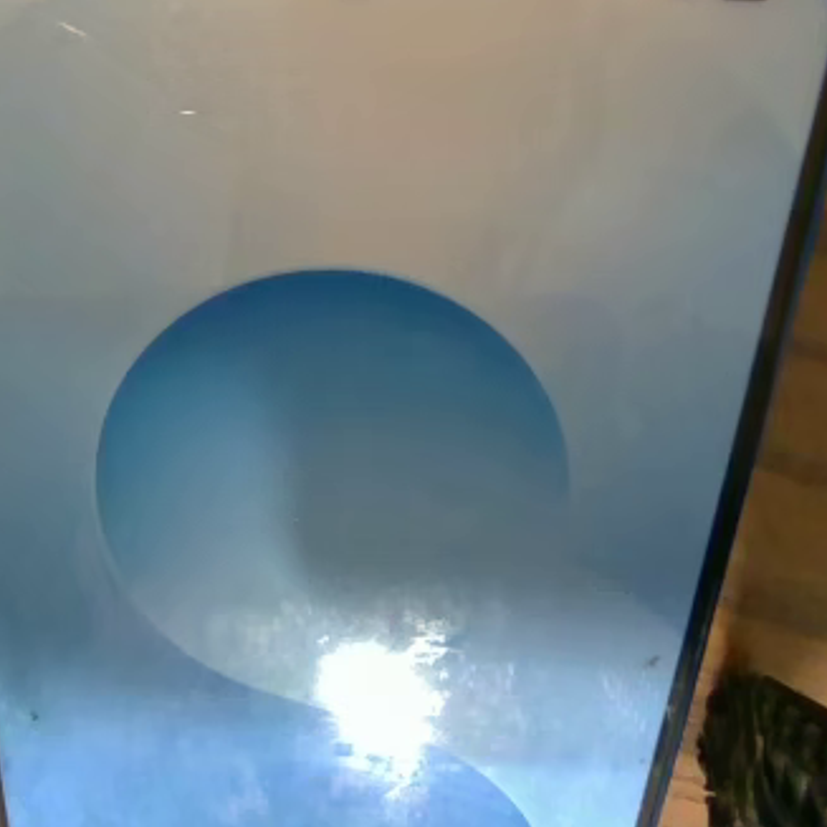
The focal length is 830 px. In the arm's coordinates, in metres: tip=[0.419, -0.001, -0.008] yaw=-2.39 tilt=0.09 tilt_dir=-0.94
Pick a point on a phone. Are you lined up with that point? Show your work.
Phone: pixel (355, 223)
Spot straight below the gripper: (306, 714)
Error right in the image ≈ 0.004 m
Error up in the image ≈ 0.057 m
Image right, in the arm's axes = (cos(yaw), sin(yaw)) = (cos(-2.39), sin(-2.39)) = (-0.731, -0.683)
Image up, in the arm's axes = (-sin(yaw), cos(yaw)) = (0.683, -0.731)
Move = error right × image right + error up × image up = 0.004 × (-0.731, -0.683) + 0.057 × (0.683, -0.731) = (0.036, -0.044) m
Target = tip + move = (0.419, -0.001) + (0.036, -0.044) = (0.455, -0.045) m
Length of the move = √(0.036² + (-0.044)²) = 0.057 m
Lined up (within 0.02 m)? 0.057 ≥ 0.02, so no
